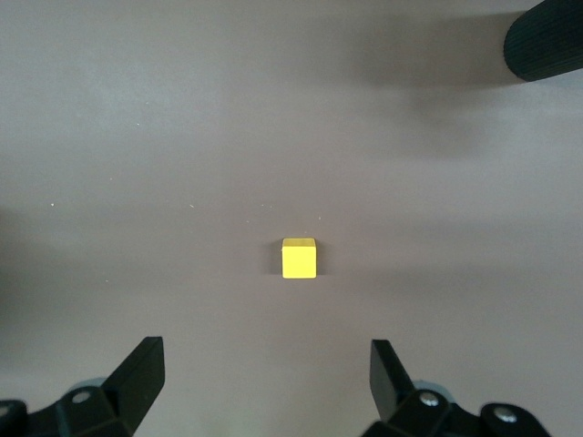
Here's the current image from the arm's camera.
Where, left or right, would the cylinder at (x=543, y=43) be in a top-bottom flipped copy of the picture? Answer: Right
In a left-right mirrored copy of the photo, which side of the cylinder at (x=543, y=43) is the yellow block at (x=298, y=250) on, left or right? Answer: Right
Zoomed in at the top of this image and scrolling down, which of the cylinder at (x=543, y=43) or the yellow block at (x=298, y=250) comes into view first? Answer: The cylinder
